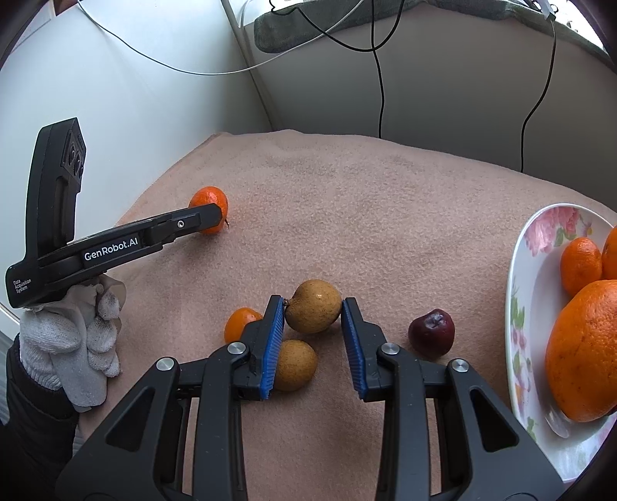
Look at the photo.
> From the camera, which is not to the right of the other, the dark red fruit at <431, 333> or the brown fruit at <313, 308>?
the brown fruit
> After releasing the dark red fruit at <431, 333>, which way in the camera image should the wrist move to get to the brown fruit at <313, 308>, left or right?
left
